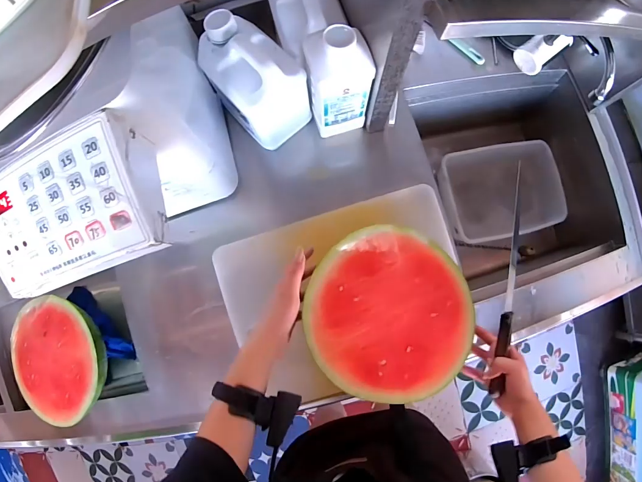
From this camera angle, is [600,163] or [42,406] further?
[600,163]

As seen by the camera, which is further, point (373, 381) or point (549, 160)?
point (549, 160)

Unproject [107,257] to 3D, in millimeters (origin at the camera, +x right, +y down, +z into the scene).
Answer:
(-189, 12, 292)

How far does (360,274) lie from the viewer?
19.17 inches

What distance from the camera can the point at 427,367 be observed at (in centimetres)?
46.2

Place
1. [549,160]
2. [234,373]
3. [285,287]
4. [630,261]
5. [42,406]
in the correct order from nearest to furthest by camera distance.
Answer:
[234,373] → [285,287] → [42,406] → [630,261] → [549,160]

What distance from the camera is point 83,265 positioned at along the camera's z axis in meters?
0.29

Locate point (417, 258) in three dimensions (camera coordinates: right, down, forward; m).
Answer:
(0.130, 0.023, 0.495)

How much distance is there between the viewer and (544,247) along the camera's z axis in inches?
34.94

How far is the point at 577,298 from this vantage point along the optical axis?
0.59 m

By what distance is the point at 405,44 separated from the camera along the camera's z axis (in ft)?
1.17

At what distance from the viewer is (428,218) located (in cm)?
59.8

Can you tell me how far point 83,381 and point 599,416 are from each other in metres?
2.00

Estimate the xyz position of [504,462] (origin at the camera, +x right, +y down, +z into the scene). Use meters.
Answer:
(0.240, 0.290, 0.387)

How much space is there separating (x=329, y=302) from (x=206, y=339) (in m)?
0.28

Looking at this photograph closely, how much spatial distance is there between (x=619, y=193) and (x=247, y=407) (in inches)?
31.71

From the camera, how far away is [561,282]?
0.60m

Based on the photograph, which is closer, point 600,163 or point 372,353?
point 372,353

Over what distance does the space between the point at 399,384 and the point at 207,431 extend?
0.25 meters

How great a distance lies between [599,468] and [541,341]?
86.7cm

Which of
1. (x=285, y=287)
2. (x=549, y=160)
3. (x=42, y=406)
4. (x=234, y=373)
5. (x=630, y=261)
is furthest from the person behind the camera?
(x=549, y=160)

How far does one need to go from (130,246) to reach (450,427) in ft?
4.85

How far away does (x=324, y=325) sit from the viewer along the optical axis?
0.47m
